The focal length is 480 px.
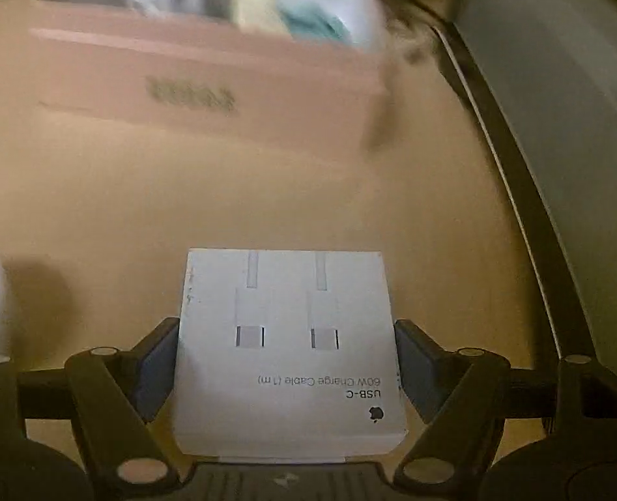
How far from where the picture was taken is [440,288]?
23.0cm

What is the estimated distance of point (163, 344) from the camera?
0.11 m

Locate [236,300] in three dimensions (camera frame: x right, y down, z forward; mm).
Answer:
(-19, 13, 127)

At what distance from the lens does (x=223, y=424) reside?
10.5cm

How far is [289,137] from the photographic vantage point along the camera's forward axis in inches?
10.47

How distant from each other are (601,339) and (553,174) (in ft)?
0.29

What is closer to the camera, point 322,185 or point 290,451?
point 290,451

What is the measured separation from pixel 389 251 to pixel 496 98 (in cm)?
13.2

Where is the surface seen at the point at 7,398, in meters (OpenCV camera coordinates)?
(-0.050, 0.026, 0.068)

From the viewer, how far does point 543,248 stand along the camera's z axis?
21.4cm

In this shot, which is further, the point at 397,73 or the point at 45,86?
the point at 397,73

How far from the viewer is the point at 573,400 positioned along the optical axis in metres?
0.07

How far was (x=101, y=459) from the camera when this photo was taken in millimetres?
59

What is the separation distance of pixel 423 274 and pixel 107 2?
0.924ft

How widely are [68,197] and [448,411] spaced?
0.21m

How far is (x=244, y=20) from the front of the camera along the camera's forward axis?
0.32m

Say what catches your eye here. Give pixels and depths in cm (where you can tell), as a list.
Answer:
- white cable box (288, 353)
- pink storage box (215, 66): 23.4 cm

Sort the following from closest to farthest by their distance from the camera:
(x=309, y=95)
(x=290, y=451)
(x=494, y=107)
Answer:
1. (x=290, y=451)
2. (x=309, y=95)
3. (x=494, y=107)
